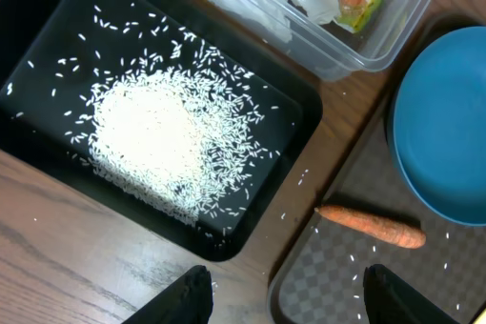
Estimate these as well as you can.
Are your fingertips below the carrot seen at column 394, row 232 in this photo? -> yes
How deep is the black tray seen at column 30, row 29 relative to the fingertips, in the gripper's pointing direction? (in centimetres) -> ~22.8 centimetres
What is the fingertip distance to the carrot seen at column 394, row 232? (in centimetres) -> ~25.8 centimetres
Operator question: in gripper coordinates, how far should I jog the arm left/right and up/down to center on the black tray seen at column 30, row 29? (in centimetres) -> left 22.6 centimetres and up 6.6 centimetres
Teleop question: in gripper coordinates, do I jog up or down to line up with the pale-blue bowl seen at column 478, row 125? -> down
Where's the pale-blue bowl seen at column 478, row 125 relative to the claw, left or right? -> right
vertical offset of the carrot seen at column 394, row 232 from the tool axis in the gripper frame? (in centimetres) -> down 12.8 centimetres
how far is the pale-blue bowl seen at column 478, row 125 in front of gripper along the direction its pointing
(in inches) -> ~11.1 inches
